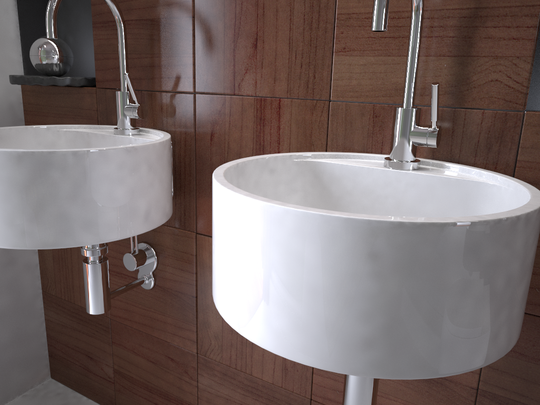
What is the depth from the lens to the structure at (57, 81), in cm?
123.7
